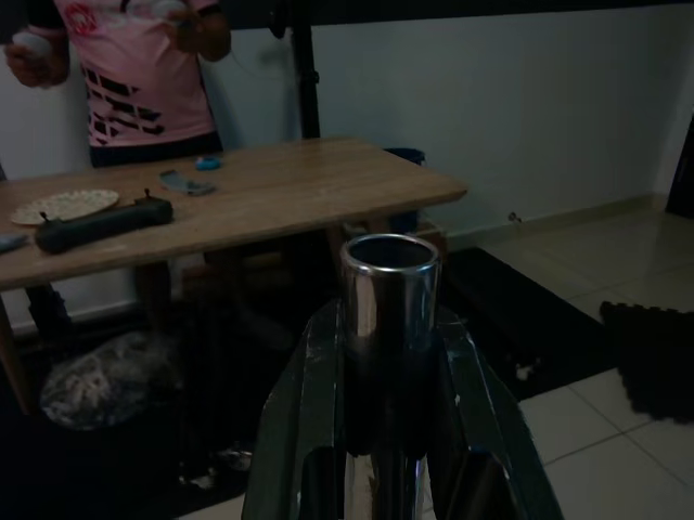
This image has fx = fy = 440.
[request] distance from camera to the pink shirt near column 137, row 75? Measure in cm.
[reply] Its depth is about 92.0 centimeters.
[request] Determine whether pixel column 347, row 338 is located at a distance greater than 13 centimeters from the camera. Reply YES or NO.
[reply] NO
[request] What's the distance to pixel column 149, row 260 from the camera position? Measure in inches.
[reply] Maybe 22.5 inches.
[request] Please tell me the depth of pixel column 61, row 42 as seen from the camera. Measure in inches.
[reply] Depth: 37.4 inches.
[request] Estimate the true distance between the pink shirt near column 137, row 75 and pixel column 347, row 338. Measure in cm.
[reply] About 103.7 centimeters, straight-line.
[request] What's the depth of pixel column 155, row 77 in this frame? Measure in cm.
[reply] The depth is 93.2 centimeters.
